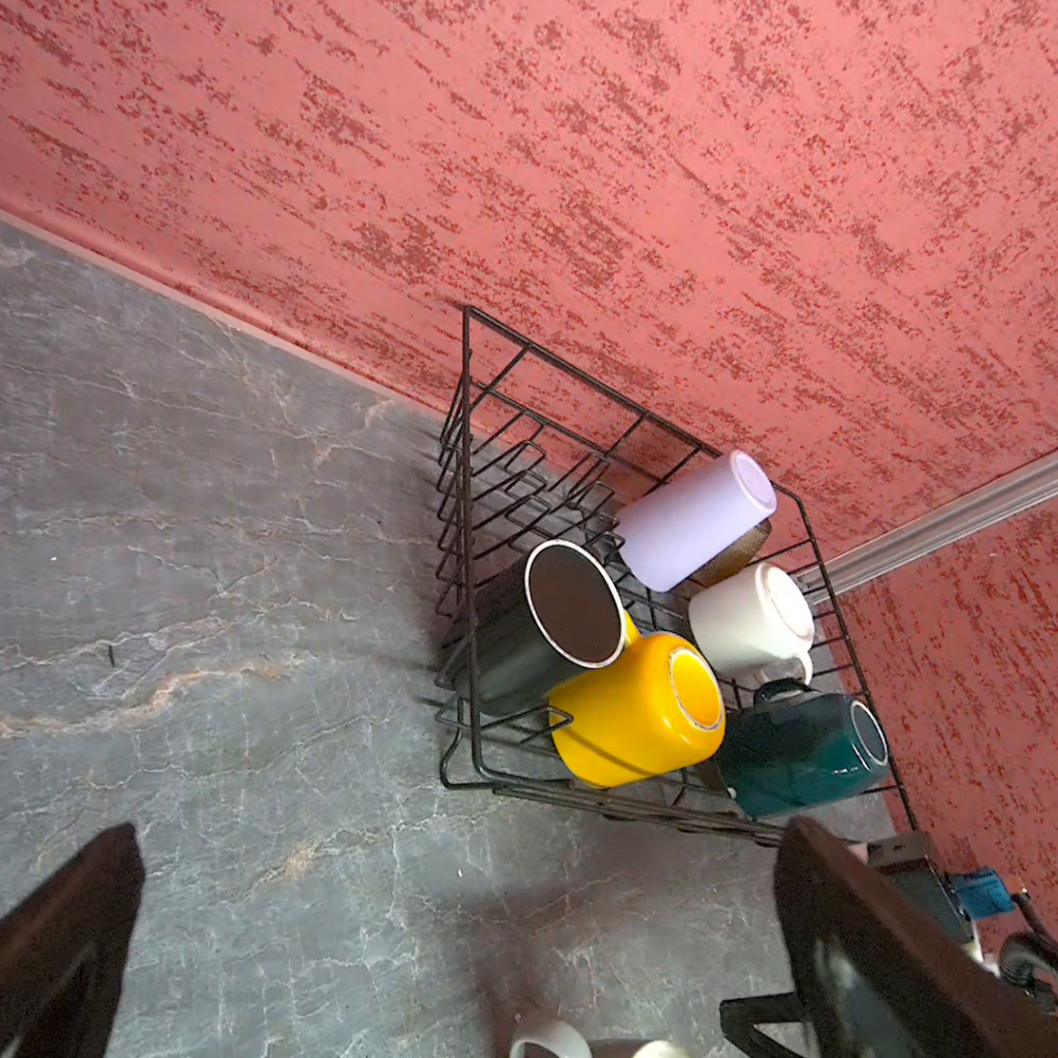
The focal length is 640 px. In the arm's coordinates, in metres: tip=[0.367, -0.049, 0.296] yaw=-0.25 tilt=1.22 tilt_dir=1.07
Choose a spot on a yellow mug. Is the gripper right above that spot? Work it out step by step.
Yellow mug: at (645, 707)
Spot straight below the gripper: (80, 987)
Offset right in the image ~ 0.264 m
Offset up in the image ~ 0.135 m
Image right, in the arm's axes = (cos(yaw), sin(yaw)) = (cos(-0.25), sin(-0.25)) = (0.969, -0.247)
Image up, in the arm's axes = (-sin(yaw), cos(yaw)) = (0.247, 0.969)
Move = offset right * image right + offset up * image up = 0.264 * (0.969, -0.247) + 0.135 * (0.247, 0.969) = (0.289, 0.066) m
Goal = tip + move = (0.367, -0.049) + (0.289, 0.066) = (0.656, 0.017) m
Distance to move = sqrt(0.289**2 + 0.066**2) = 0.296 m
Lined up (within 0.02 m)? 0.296 >= 0.02, so no
